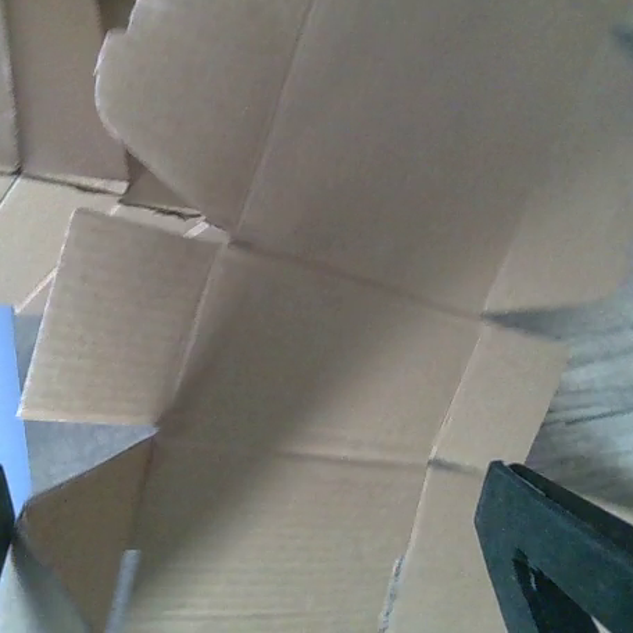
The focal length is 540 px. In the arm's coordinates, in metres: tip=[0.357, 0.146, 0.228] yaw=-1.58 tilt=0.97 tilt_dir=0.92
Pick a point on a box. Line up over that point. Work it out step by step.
Box: pixel (419, 153)
Spot straight below the gripper: (619, 405)
Gap right in the picture ≈ -0.005 m
Gap up in the picture ≈ 0.079 m
Picture right, in the arm's axes = (cos(yaw), sin(yaw)) = (cos(-1.58), sin(-1.58)) = (-0.009, -1.000)
Picture up, in the arm's axes = (-sin(yaw), cos(yaw)) = (1.000, -0.009)
Move = gap right × picture right + gap up × picture up = -0.005 × (-0.009, -1.000) + 0.079 × (1.000, -0.009) = (0.079, 0.004) m
Target = tip + move = (0.357, 0.146) + (0.079, 0.004) = (0.436, 0.150) m
Length of the move = √(0.079² + 0.004²) = 0.079 m
Lined up already (within 0.02 m)? 0.079 ≥ 0.02, so no
